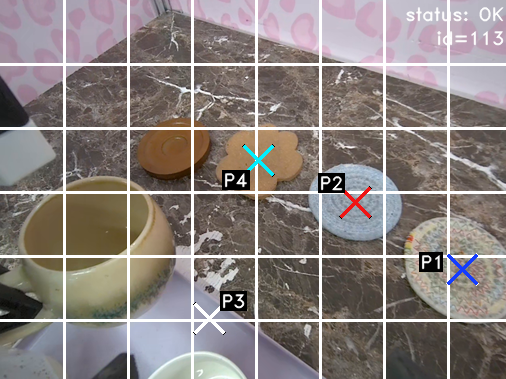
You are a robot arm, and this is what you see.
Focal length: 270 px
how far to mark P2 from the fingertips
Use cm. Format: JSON {"estimate_cm": 26.6}
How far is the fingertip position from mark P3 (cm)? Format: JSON {"estimate_cm": 19.4}
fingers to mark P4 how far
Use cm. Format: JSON {"estimate_cm": 30.1}
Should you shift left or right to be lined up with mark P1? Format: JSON {"estimate": "right"}
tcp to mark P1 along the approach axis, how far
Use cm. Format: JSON {"estimate_cm": 15.4}
